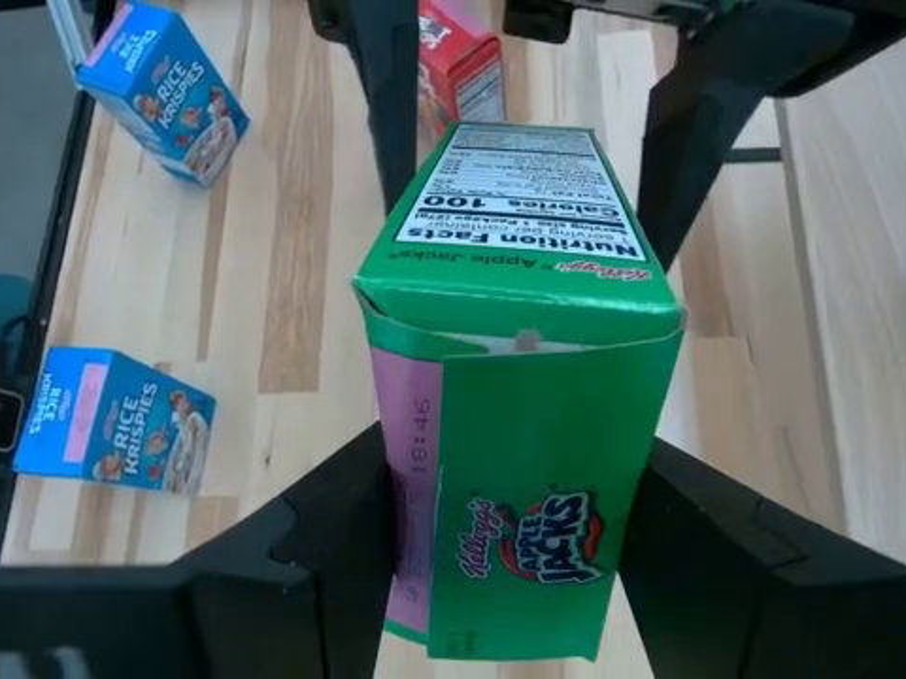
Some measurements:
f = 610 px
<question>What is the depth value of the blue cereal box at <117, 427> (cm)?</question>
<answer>35.3 cm</answer>
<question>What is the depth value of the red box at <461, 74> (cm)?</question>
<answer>37.6 cm</answer>
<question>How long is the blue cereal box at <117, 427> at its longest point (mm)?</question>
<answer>119 mm</answer>
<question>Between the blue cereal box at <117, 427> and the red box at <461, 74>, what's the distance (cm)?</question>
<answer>29.5 cm</answer>
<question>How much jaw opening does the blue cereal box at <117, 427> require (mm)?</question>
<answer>72 mm</answer>
